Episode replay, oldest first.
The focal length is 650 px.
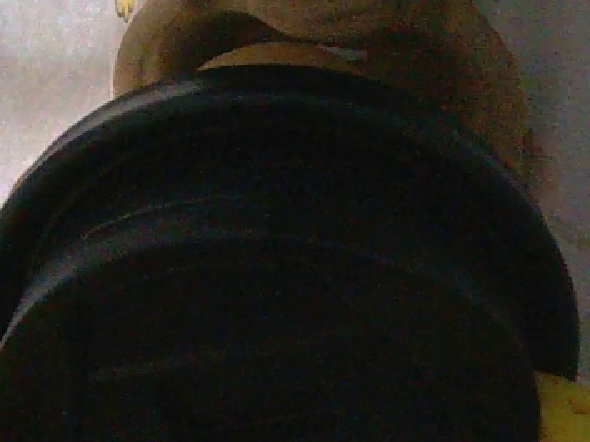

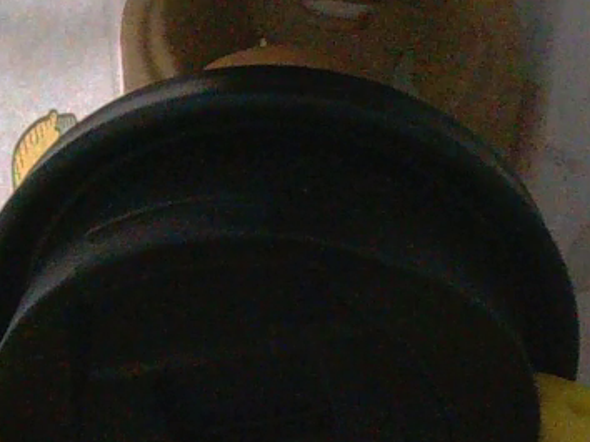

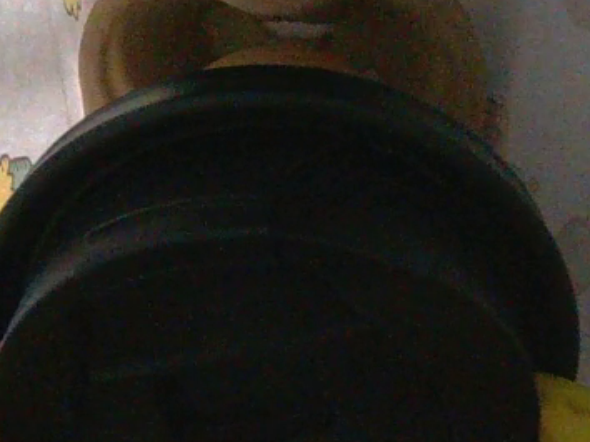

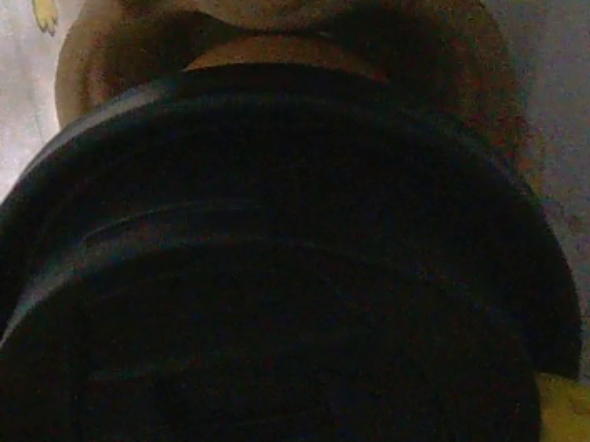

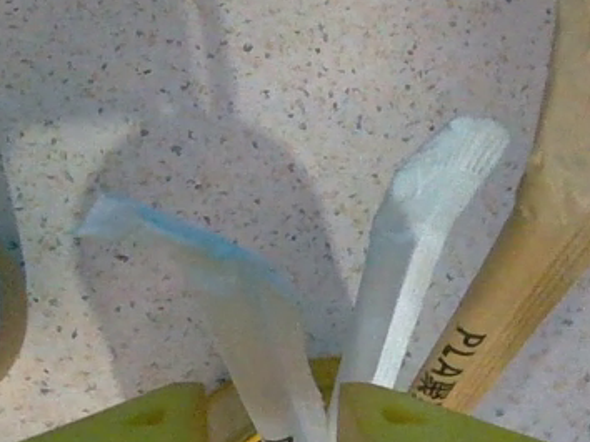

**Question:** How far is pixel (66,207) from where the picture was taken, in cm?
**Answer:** About 24.5 cm.

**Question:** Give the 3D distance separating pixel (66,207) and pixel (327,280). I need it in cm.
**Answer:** About 10.4 cm.

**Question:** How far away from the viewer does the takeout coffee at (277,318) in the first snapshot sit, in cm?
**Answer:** About 7.2 cm.

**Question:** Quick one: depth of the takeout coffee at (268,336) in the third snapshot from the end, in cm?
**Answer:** About 7.3 cm.

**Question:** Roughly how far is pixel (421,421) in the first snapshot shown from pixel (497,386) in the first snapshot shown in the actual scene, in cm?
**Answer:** About 1.0 cm.

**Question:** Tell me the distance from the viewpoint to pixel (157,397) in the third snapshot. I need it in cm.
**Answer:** About 7.7 cm.

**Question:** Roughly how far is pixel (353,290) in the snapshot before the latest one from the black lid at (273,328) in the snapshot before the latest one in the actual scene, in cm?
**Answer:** About 1.0 cm.

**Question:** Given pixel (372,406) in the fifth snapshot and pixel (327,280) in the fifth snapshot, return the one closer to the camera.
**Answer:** Pixel (372,406) in the fifth snapshot.

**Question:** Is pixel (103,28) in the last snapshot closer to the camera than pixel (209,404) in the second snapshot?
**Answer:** Nope.

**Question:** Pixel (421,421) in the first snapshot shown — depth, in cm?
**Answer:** About 7.9 cm.

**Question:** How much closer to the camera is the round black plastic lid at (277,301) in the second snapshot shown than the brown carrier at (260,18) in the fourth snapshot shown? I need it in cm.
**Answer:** 2.9 cm.

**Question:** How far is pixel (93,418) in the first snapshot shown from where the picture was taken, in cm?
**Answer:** About 7.9 cm.

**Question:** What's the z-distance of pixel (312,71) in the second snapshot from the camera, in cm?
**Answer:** About 8.2 cm.

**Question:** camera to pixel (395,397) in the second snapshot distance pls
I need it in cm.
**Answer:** About 7.8 cm.

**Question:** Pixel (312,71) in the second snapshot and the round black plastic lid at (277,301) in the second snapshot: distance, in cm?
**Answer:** About 3.0 cm.

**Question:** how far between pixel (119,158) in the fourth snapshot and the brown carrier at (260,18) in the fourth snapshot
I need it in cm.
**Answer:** About 3.6 cm.

